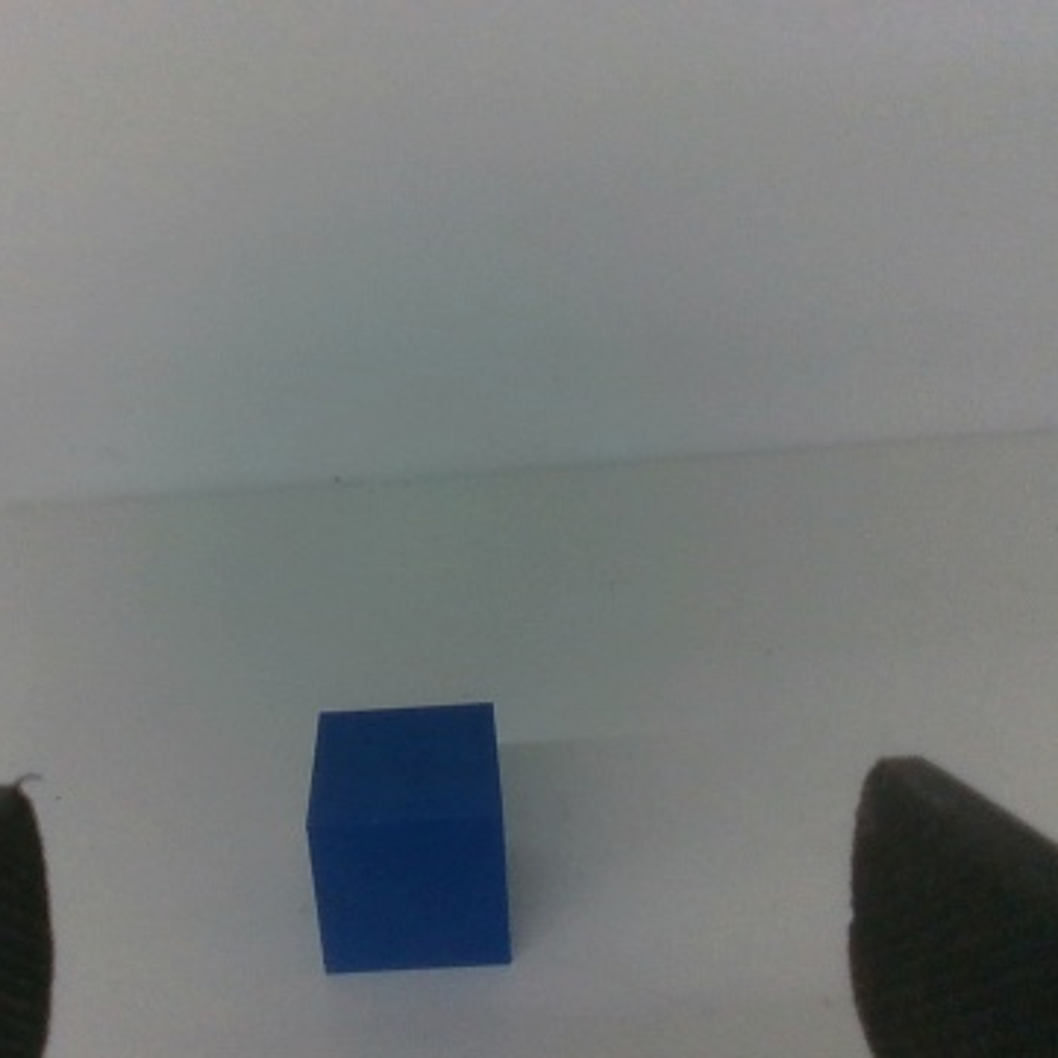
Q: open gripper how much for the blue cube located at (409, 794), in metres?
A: The width across the blue cube located at (409, 794) works out to 0.05 m.
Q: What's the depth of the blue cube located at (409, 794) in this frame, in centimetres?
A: The camera sees the blue cube located at (409, 794) at a depth of 34 cm.
